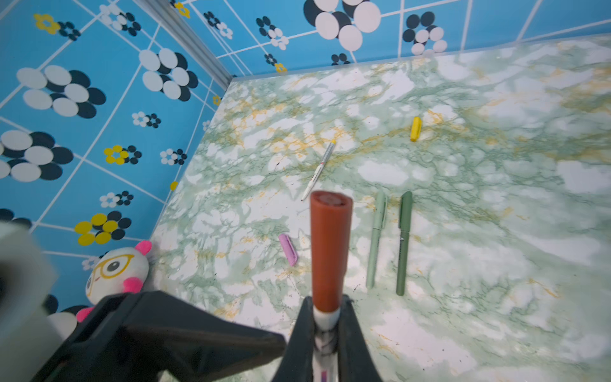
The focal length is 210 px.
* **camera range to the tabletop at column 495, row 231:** 27.4 cm
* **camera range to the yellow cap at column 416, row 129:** 36.1 cm
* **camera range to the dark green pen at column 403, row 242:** 30.2 cm
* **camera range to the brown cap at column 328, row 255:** 6.7 cm
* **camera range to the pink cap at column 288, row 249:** 37.2 cm
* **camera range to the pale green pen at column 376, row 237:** 32.0 cm
